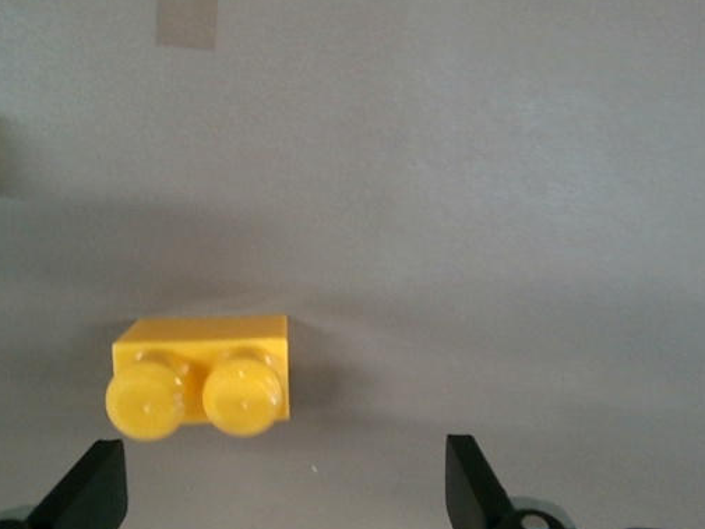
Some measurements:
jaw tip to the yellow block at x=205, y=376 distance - 45 mm
